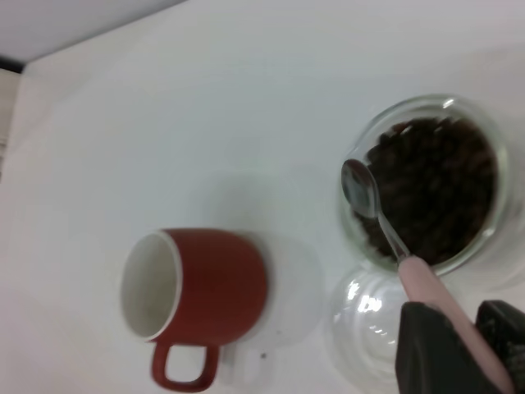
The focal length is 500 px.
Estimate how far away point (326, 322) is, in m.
0.353
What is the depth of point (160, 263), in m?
0.383
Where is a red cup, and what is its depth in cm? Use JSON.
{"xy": [194, 287], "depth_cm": 33.8}
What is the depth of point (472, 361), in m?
0.095
